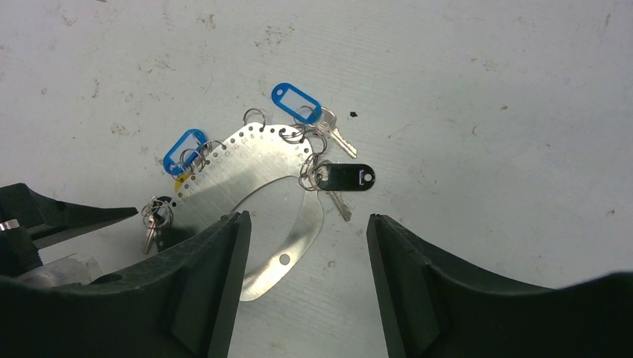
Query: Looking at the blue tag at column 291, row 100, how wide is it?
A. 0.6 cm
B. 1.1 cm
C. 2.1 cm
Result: C. 2.1 cm
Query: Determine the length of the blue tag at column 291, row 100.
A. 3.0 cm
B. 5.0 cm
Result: B. 5.0 cm
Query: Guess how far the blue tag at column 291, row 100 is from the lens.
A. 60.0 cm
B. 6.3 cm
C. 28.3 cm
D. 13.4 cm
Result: C. 28.3 cm
